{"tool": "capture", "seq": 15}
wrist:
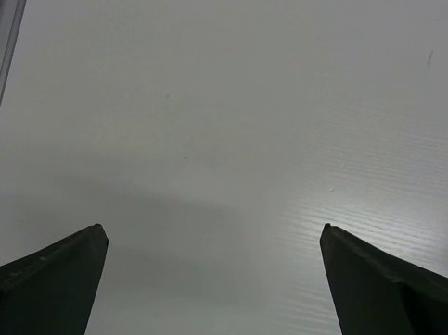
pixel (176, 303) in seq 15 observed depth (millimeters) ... 276
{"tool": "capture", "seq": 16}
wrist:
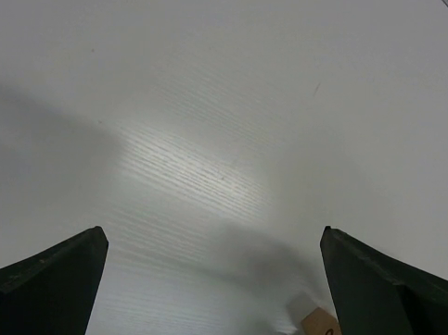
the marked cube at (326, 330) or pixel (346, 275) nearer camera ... pixel (346, 275)
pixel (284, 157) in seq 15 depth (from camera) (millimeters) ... 289
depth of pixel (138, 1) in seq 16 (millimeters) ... 283
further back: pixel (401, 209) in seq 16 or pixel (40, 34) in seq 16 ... pixel (401, 209) in seq 16
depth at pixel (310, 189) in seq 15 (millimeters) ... 285
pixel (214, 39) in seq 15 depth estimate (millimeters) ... 304
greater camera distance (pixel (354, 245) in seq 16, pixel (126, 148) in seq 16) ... pixel (126, 148) in seq 16
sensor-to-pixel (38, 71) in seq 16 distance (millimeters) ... 259
